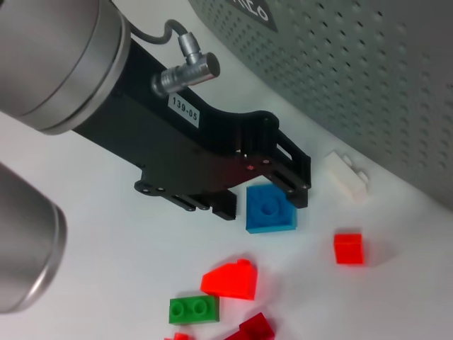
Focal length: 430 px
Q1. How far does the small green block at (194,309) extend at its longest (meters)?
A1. 0.033 metres

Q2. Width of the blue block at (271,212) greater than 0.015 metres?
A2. Yep

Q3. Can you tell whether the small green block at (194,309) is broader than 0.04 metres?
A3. Nope

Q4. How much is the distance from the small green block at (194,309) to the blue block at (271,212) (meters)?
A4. 0.079 metres

